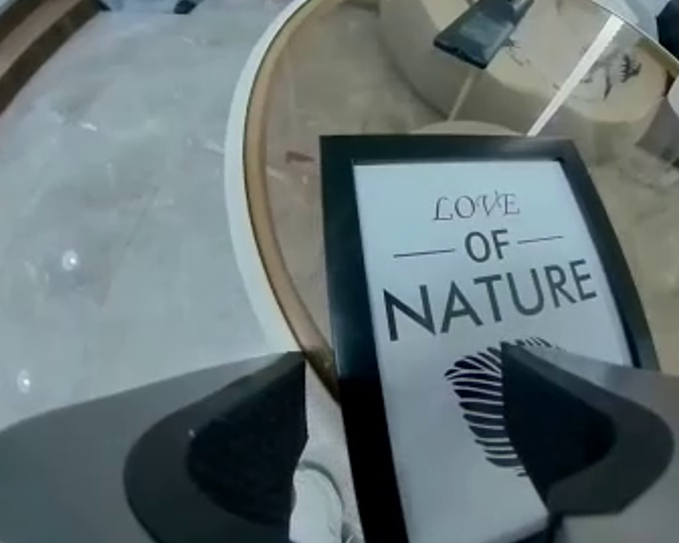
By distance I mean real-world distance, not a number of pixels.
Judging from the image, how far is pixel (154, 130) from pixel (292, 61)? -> roughly 70.0 centimetres
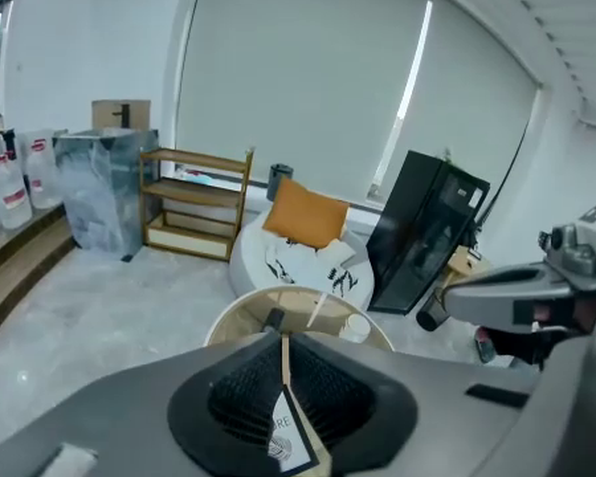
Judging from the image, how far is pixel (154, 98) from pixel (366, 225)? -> roughly 192.8 centimetres
